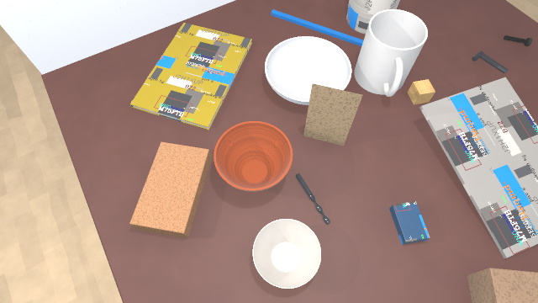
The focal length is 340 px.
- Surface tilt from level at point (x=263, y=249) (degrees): 49
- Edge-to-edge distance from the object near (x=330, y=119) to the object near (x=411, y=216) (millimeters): 120
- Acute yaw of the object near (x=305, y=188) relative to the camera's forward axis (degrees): 29
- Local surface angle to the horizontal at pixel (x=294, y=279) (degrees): 51
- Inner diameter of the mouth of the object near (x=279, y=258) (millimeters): 86
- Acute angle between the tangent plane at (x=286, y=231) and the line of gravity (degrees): 41
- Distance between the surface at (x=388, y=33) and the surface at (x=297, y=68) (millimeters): 169
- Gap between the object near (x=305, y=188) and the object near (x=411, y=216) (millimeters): 91
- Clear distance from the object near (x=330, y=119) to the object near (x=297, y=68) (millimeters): 19
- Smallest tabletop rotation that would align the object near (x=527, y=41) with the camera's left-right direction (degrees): 17
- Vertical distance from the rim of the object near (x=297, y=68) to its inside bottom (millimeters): 37
